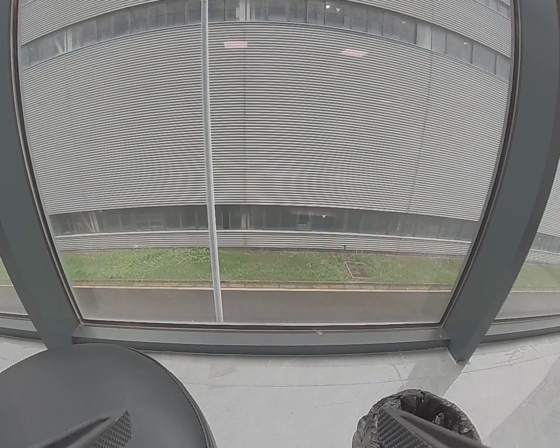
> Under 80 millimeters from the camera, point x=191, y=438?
no
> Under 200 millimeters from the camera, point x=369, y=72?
no
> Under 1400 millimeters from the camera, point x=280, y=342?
yes
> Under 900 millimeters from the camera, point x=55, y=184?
yes
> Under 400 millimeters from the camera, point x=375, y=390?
no
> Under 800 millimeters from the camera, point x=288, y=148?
yes
